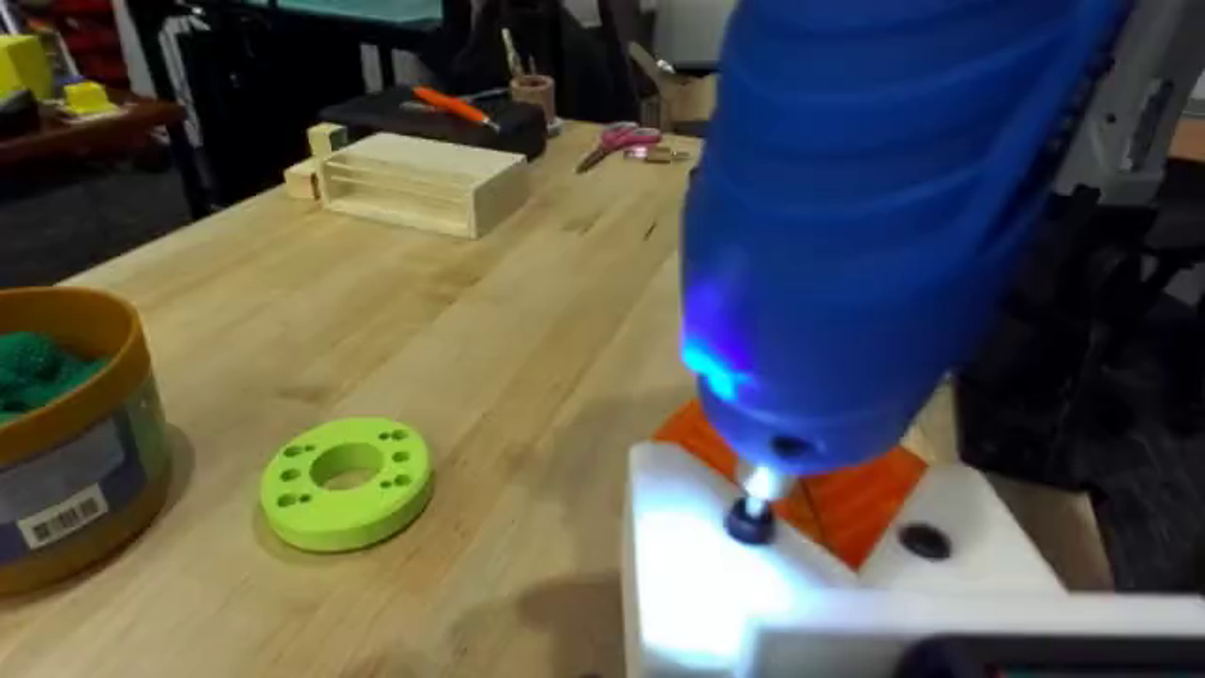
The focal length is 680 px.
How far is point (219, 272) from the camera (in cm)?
59.6
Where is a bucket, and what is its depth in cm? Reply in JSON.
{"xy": [66, 452], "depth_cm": 29.7}
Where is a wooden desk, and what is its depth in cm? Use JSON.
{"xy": [379, 321], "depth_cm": 53.4}
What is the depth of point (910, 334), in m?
0.083
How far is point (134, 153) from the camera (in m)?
3.253
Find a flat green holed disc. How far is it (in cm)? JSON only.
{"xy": [343, 479], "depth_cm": 38.6}
